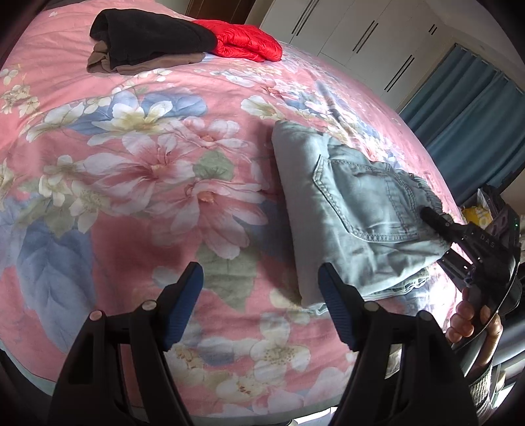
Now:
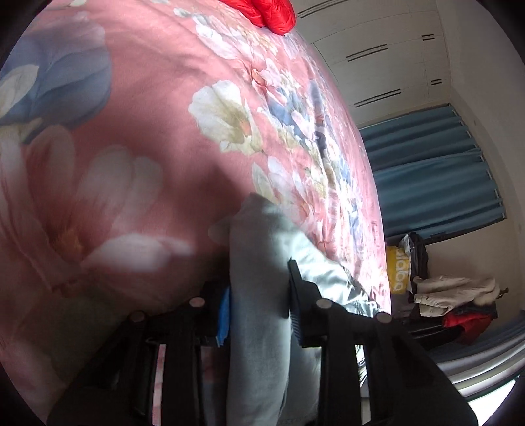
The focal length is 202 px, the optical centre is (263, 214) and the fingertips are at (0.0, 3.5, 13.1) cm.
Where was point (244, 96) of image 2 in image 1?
[267, 99]
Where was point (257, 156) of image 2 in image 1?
[282, 120]
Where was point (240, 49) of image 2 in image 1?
[255, 80]
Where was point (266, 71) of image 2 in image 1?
[277, 86]
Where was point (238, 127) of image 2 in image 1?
[267, 111]
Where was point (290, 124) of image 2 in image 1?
[305, 108]
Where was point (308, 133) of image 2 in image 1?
[322, 111]
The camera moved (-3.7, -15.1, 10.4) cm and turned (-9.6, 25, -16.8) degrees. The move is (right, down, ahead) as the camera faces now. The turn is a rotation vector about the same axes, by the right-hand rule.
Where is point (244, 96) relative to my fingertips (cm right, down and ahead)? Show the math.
Same point in image 1: (267, 99)
Lens distortion: too large to triangulate
Depth by eye ≈ 16.2 cm
Right of the camera ≈ -1.7 cm
Down from the camera ≈ -10.8 cm
From the fingertips = (right, down, depth) − fingertips = (-1.7, -10.8, 16.2) − (0.0, 3.5, 13.1) = (-1.7, -14.3, 3.1) cm
Between the fingers? no
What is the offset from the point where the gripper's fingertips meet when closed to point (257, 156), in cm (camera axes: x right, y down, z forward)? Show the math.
Same point in image 1: (282, 120)
Lens distortion: too large to triangulate
Depth by eye ≈ 15.7 cm
Right of the camera = (x − centre x) × depth ÷ focal length = (257 − 263) × 15.7 ÷ 202 = -0.5 cm
Down from the camera = (y − centre y) × depth ÷ focal length = (156 − 214) × 15.7 ÷ 202 = -4.5 cm
From the fingertips = (right, down, depth) − fingertips = (-0.5, -4.5, 15.7) − (0.0, 3.5, 13.1) = (-0.5, -8.0, 2.6) cm
Between the fingers? no
